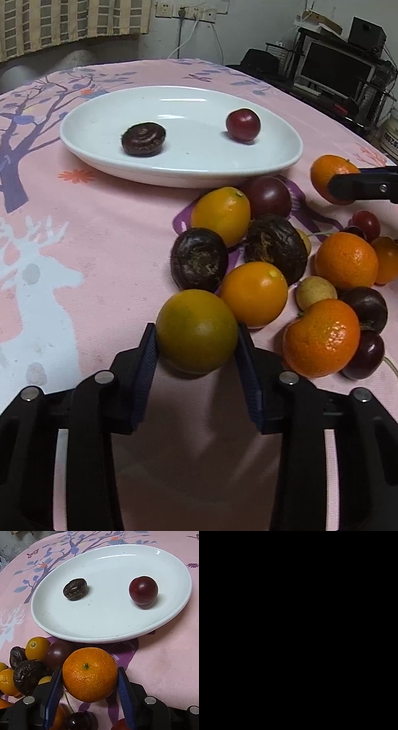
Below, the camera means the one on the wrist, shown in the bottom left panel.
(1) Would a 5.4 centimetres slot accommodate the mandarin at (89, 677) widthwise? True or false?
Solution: True
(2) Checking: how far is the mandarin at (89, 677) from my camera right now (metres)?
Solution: 0.103 metres
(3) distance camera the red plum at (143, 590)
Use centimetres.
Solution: 17.9 centimetres
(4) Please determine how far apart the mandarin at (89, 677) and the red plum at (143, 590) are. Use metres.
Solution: 0.131 metres
